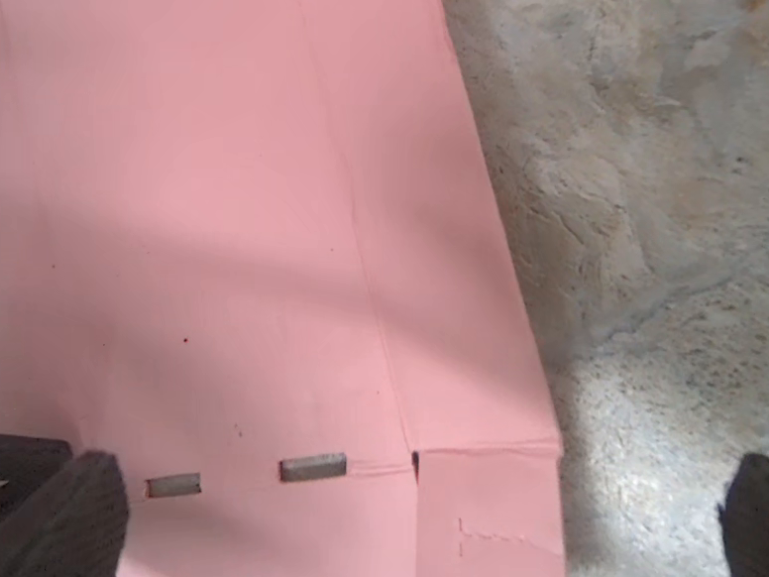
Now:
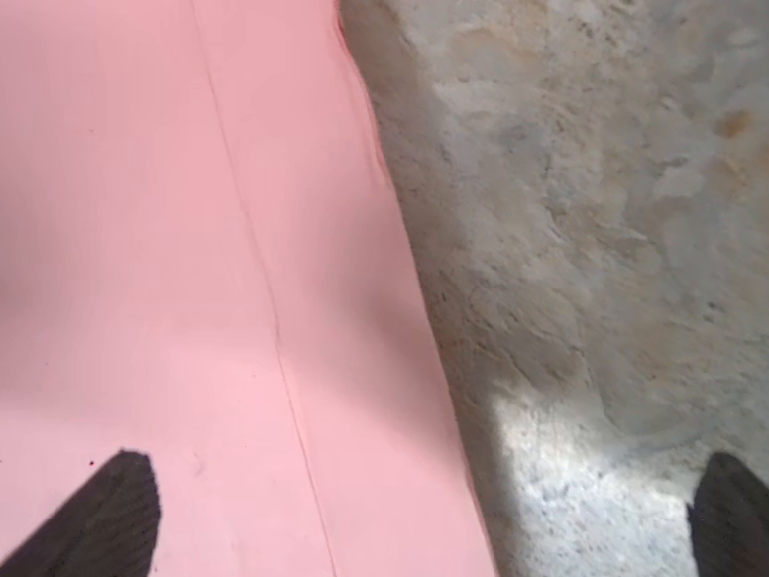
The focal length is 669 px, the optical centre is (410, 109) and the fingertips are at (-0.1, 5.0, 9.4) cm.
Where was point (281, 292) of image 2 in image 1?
[357, 175]
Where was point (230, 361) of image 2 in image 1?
[310, 238]
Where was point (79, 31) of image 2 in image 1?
out of view
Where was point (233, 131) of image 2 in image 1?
[318, 34]
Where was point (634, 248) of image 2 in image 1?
[670, 113]
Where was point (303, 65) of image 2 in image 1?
out of view
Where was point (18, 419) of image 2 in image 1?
[118, 308]
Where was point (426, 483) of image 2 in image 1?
[486, 338]
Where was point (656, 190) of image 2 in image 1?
[688, 61]
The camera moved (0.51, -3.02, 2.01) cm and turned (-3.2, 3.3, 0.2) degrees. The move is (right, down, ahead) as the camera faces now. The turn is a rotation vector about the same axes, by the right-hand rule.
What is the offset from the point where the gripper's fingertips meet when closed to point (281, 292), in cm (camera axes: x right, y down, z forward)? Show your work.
In image 1: (357, 175)
Lens distortion: small
With the camera's turn undone = (357, 175) rotated by (3.2, -3.3, -0.2) degrees = (318, 138)
Parallax in y = 138 - 292 = -154 px
Pixels from centre = 138 - 109 = 29 px
Depth = (focal length * move down - pixels from centre * move ahead) / parallax = (669 * (-3.02) - 29 * 2.01) / (-154) = (-2020.38 - 58.29) / (-154) = -2078.67 / (-154) = 13.5 cm
Right of the camera ≈ -2.6 cm
Down from the camera ≈ 3.4 cm
From the fingertips = (right, down, depth) - fingertips = (-2.6, 3.4, 13.5) - (-0.1, 5.0, 9.4) = (-2.5, -1.6, 4.1) cm
Is that point where the fingertips would close? no
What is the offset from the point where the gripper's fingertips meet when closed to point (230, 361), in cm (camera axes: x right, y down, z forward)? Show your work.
In image 1: (310, 238)
Lens distortion: small
With the camera's turn undone = (310, 238) rotated by (3.2, -3.3, -0.2) degrees = (272, 201)
Parallax in y = 201 - 361 = -160 px
Pixels from centre = 201 - 109 = 92 px
Depth = (focal length * move down - pixels from centre * move ahead) / parallax = (669 * (-3.02) - 92 * 2.01) / (-160) = (-2020.38 - 184.92) / (-160) = -2205.3 / (-160) = 13.8 cm
Right of the camera ≈ -3.7 cm
Down from the camera ≈ 4.8 cm
From the fingertips = (right, down, depth) - fingertips = (-3.7, 4.8, 13.8) - (-0.1, 5.0, 9.4) = (-3.6, -0.2, 4.4) cm
Is that point where the fingertips would close? no
